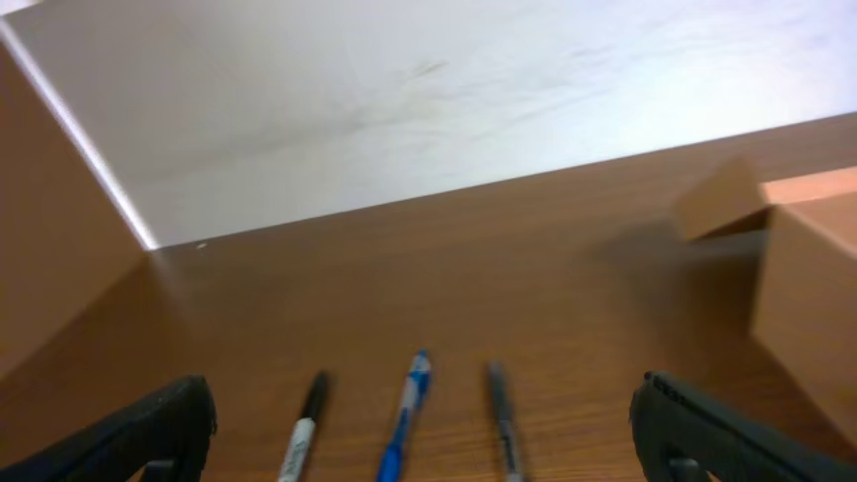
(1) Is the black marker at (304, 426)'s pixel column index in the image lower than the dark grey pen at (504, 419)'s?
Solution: yes
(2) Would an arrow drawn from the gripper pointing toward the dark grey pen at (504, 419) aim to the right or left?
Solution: right
